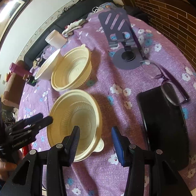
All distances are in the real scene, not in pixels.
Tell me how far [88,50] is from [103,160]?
260 millimetres

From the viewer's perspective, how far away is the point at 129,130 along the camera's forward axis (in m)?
0.14

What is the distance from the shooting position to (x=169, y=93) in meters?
0.13

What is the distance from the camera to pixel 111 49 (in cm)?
24.4

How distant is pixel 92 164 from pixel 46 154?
5.25 inches

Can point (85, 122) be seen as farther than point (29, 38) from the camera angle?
No

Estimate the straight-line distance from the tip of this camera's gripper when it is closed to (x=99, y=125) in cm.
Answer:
1.0

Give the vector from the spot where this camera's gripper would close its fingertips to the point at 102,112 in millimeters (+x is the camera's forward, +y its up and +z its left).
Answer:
(68, 15, -12)

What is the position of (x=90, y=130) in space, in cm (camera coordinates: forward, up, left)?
(18.0, -6.5, 1.6)

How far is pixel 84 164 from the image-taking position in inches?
6.47

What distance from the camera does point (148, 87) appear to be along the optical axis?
162 millimetres

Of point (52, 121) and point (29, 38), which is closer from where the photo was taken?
point (52, 121)

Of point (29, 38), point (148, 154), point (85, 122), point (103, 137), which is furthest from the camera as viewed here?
point (29, 38)

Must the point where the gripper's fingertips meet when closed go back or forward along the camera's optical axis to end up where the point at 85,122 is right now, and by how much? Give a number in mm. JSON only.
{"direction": "forward", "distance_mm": 66}

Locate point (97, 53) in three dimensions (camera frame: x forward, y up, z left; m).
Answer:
(0.249, 0.131, 0.000)

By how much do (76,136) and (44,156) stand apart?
45mm

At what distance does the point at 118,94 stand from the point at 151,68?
0.10 metres

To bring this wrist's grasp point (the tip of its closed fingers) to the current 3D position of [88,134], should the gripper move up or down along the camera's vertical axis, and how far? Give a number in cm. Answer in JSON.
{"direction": "down", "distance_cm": 3.0}

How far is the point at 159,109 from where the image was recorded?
13.4 centimetres

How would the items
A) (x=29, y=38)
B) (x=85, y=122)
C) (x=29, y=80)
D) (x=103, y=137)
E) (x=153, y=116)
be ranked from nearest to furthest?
(x=153, y=116) < (x=103, y=137) < (x=85, y=122) < (x=29, y=80) < (x=29, y=38)

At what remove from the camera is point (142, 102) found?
15.4cm

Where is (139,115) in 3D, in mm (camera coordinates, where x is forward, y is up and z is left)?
(155, -30, -76)

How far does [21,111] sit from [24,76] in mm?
241

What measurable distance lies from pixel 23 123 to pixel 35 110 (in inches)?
8.34

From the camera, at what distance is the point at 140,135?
13.5 cm

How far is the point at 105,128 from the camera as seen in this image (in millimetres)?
177

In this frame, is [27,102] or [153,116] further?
[27,102]
